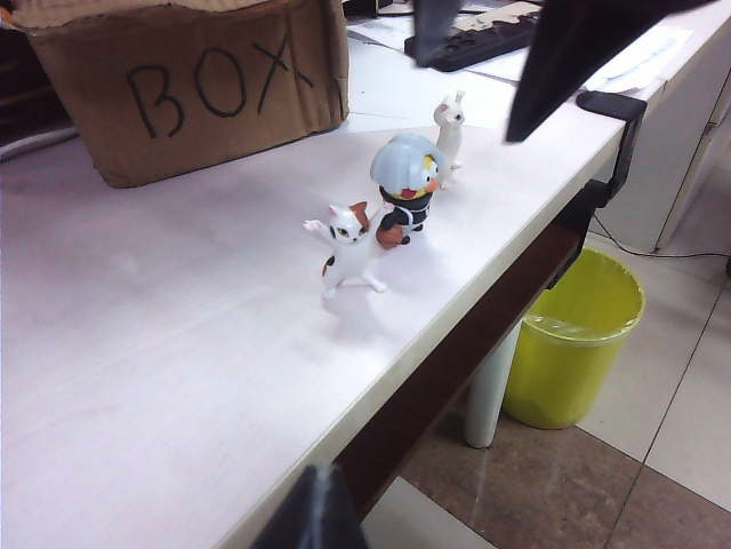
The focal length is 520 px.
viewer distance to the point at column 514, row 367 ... 1.00 m
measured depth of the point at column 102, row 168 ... 0.35 m
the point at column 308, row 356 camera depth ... 0.25 m
